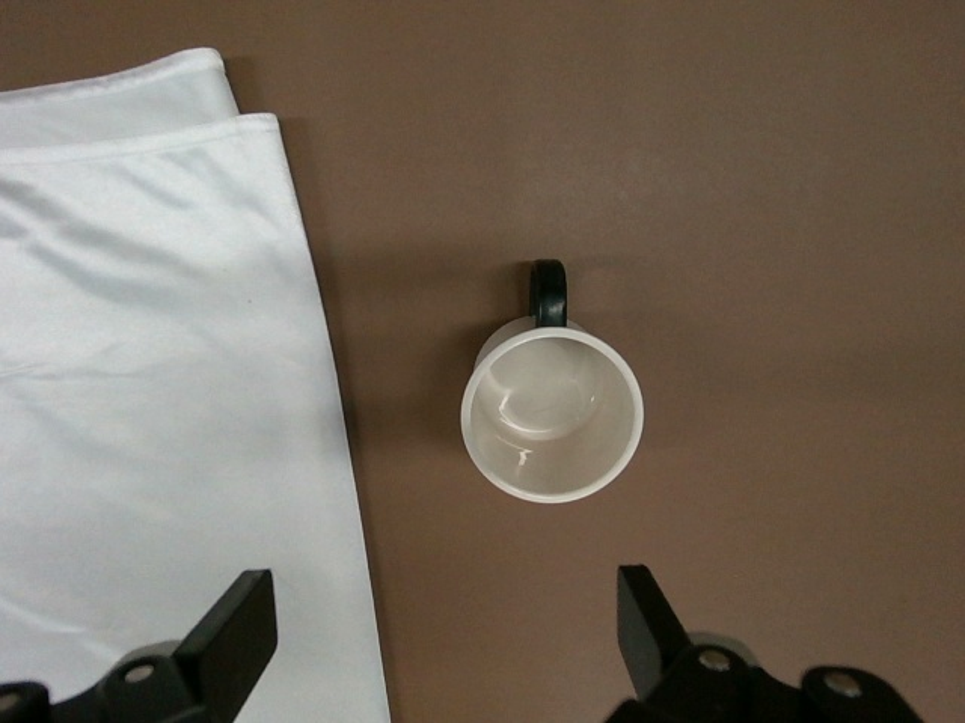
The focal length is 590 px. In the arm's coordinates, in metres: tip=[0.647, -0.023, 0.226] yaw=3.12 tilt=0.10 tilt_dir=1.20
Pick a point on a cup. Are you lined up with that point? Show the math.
Cup: at (551, 399)
Going straight down, the gripper lands at: (471, 421)
Gap right in the picture ≈ 0.049 m
Gap up in the picture ≈ -0.011 m (measured parallel to the ground, though from here the point appears above the landing spot)
Picture right, in the arm's axes = (cos(yaw), sin(yaw)) = (cos(3.12), sin(3.12)) = (-1.000, 0.022)
Picture up, in the arm's axes = (-sin(yaw), cos(yaw)) = (-0.022, -1.000)
Move = gap right × picture right + gap up × picture up = 0.049 × (-1.000, 0.022) + (-0.011) × (-0.022, -1.000) = (-0.049, 0.012) m
Target = tip + move = (0.647, -0.023) + (-0.049, 0.012) = (0.598, -0.011) m
Distance to move = √((-0.049)² + 0.012²) = 0.050 m
Lined up (within 0.02 m)? 0.050 ≥ 0.02, so no
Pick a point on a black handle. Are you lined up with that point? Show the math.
Black handle: at (548, 274)
Going straight down, the gripper lands at: (471, 421)
Gap right in the picture ≈ 0.041 m
Gap up in the picture ≈ 0.074 m
Picture right, in the arm's axes = (cos(yaw), sin(yaw)) = (cos(3.12), sin(3.12)) = (-1.000, 0.022)
Picture up, in the arm's axes = (-sin(yaw), cos(yaw)) = (-0.022, -1.000)
Move = gap right × picture right + gap up × picture up = 0.041 × (-1.000, 0.022) + 0.074 × (-0.022, -1.000) = (-0.043, -0.073) m
Target = tip + move = (0.647, -0.023) + (-0.043, -0.073) = (0.604, -0.096) m
Distance to move = √((-0.043)² + (-0.073)²) = 0.085 m
Lined up (within 0.02 m)? 0.085 ≥ 0.02, so no
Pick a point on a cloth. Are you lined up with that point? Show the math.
Cloth: at (175, 451)
Going straight down, the gripper lands at: (471, 421)
Gap right in the picture ≈ -0.207 m
Gap up in the picture ≈ -0.046 m
Picture right, in the arm's axes = (cos(yaw), sin(yaw)) = (cos(3.12), sin(3.12)) = (-1.000, 0.022)
Picture up, in the arm's axes = (-sin(yaw), cos(yaw)) = (-0.022, -1.000)
Move = gap right × picture right + gap up × picture up = -0.207 × (-1.000, 0.022) + (-0.046) × (-0.022, -1.000) = (0.208, 0.041) m
Target = tip + move = (0.647, -0.023) + (0.208, 0.041) = (0.855, 0.018) m
Distance to move = √(0.208² + 0.041²) = 0.212 m
Lined up (within 0.02 m)? 0.212 ≥ 0.02, so no
